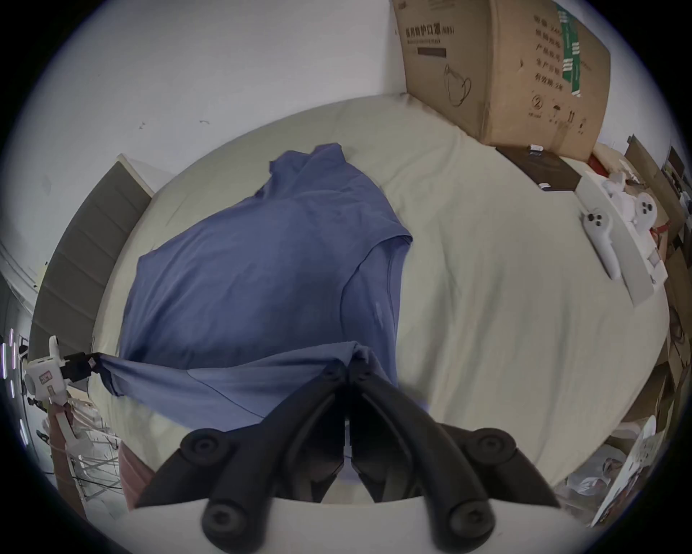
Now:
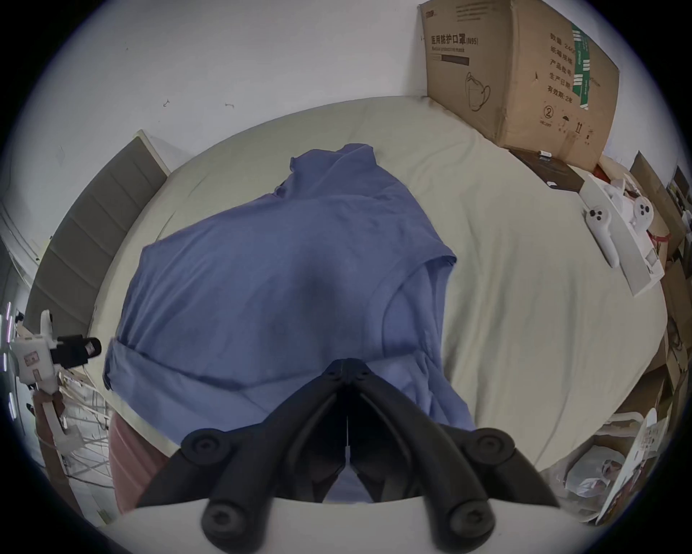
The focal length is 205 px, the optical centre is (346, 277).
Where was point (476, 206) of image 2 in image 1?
[457, 225]
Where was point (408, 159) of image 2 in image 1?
[382, 171]
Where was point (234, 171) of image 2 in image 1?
[208, 193]
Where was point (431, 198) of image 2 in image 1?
[405, 219]
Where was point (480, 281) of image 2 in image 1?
[456, 321]
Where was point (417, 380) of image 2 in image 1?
hidden
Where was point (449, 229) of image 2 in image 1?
[424, 259]
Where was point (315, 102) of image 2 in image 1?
[291, 107]
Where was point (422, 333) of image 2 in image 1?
hidden
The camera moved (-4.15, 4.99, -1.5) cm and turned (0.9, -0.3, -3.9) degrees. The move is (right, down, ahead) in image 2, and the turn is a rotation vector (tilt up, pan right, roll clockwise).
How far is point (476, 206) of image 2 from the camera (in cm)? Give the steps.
Same point in image 1: (457, 225)
Lens distortion: too large to triangulate
Depth by eye ≈ 25.1 cm
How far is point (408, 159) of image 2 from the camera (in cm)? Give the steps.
Same point in image 1: (382, 171)
Lens distortion: too large to triangulate
Depth by eye ≈ 33.5 cm
